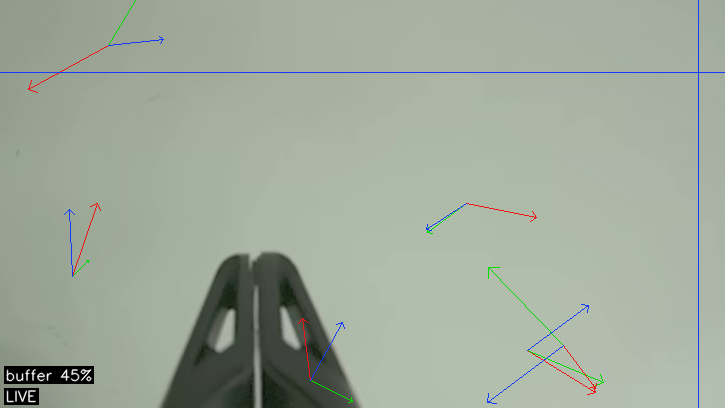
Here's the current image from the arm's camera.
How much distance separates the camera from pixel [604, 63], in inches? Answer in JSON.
{"value_in": 29.3}
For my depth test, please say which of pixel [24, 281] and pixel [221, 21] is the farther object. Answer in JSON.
{"value": "pixel [24, 281]"}
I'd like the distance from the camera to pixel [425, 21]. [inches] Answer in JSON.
{"value_in": 27.1}
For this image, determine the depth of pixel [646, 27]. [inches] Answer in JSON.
{"value_in": 28.9}
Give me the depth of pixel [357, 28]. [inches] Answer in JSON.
{"value_in": 26.8}
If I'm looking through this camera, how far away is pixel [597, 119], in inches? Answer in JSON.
{"value_in": 30.5}
